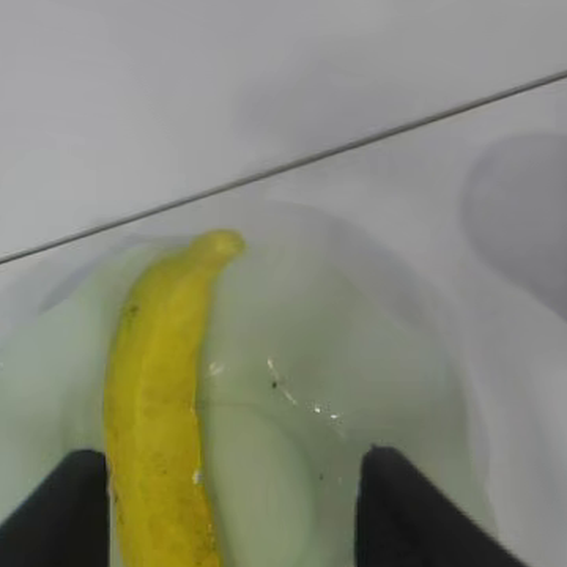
Left of the end effector or right of it, where's the banana at pixel (163, 470)?
=> The side of the gripper that the banana at pixel (163, 470) is on is the left.
What is the forward (approach-axis) distance from the jaw tips to the banana at pixel (163, 470) in metres?
=> Projected onto the approach axis, the distance from the fingertips to the banana at pixel (163, 470) comes to 0.175 metres.
